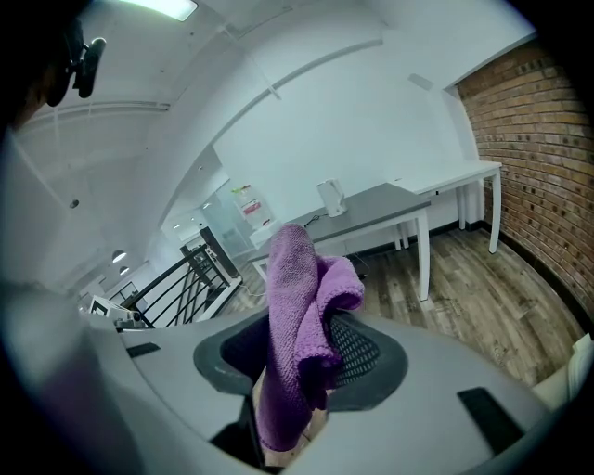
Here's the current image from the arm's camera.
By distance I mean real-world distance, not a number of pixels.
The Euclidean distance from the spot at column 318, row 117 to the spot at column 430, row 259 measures 164.1 centimetres.
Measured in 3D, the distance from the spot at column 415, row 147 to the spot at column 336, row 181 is 88.1 centimetres.
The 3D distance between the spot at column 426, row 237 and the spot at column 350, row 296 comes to 80.7 centimetres.
